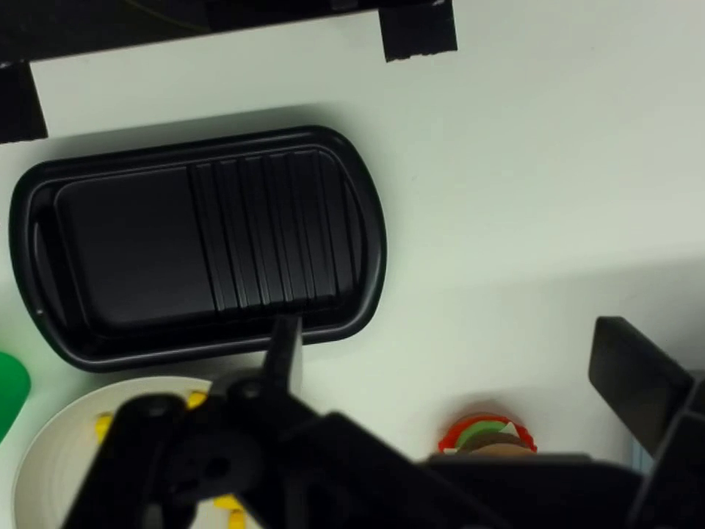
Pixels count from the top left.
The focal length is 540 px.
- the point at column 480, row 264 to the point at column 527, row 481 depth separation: 321 millimeters.
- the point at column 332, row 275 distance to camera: 405 millimeters.
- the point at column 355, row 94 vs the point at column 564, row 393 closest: The point at column 355, row 94.
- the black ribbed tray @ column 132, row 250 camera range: 395 millimeters.
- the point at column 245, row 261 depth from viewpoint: 400 millimeters.
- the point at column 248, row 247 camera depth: 398 millimeters.
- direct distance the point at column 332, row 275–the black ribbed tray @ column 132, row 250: 149 millimeters.
